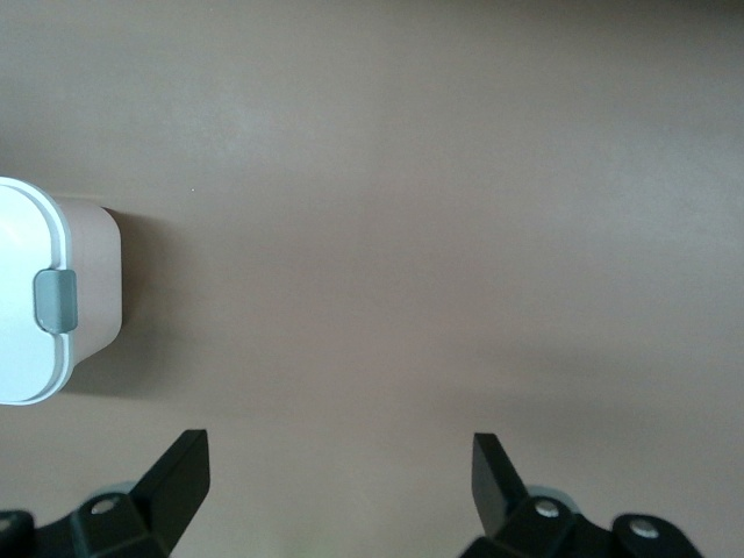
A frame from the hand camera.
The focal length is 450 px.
what sideways move puts the gripper in line with the lid @ x=37, y=281?
Answer:
left 32.9 cm
fingertips to the lid @ x=37, y=281, forward component along the gripper's axis only?
Answer:
29.6 cm
vertical distance from gripper axis to the lid @ x=37, y=281 (tool frame)?
Answer:
up 2.5 cm
